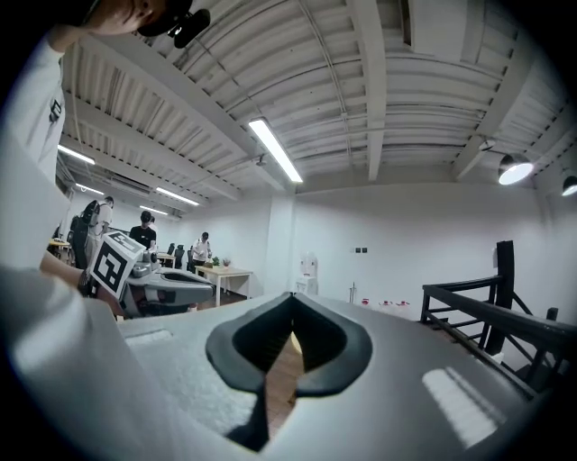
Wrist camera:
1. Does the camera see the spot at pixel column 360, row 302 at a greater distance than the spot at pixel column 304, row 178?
No.
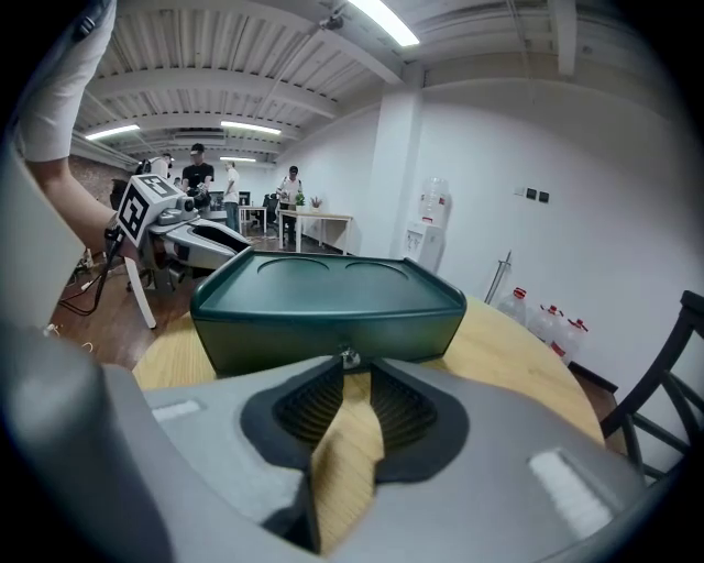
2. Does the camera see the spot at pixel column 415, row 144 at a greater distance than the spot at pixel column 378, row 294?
Yes.
